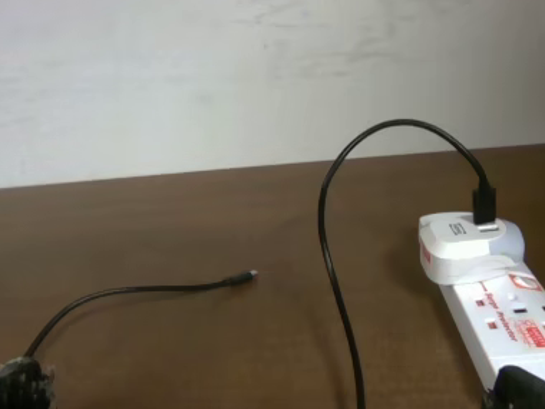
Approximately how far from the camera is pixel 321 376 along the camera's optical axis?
1.017ft

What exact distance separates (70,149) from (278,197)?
295mm

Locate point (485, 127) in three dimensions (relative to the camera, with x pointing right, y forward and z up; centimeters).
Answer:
(27.4, 59.9, 9.9)

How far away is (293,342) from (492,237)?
162mm

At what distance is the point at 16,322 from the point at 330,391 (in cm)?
27.2

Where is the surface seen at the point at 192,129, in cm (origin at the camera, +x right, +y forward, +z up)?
(-10.3, 60.8, 9.6)

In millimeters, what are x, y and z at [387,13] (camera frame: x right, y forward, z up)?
(134, 542, 220)

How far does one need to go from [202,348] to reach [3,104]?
45.2 cm

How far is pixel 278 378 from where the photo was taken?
1.024 ft

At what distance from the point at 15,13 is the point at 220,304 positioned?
431mm

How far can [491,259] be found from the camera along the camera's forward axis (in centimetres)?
33.2

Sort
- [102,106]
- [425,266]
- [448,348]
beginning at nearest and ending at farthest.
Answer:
1. [448,348]
2. [425,266]
3. [102,106]

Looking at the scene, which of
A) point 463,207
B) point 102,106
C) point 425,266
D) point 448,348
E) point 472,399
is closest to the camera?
point 472,399

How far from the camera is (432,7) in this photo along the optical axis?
0.537 m

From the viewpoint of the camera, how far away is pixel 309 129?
1.990 ft

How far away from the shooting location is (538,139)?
60.5 centimetres

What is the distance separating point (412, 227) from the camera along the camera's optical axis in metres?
0.462

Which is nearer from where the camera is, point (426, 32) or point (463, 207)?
point (463, 207)

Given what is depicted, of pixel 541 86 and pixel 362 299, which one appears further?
pixel 541 86

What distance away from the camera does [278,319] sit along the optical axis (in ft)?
1.191

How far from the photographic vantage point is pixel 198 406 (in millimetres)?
297

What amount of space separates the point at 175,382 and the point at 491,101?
1.644 feet

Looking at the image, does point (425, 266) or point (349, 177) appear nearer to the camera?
point (425, 266)
